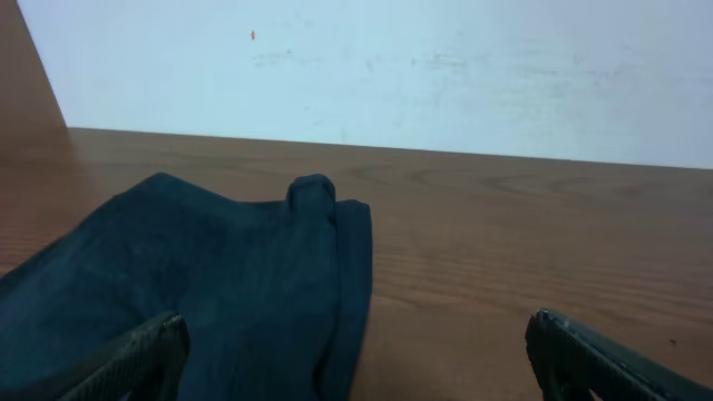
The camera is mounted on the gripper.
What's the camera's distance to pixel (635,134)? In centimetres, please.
58.0 centimeters
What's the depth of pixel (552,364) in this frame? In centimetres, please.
8.3 centimeters
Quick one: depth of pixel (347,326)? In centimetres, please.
27.8 centimeters
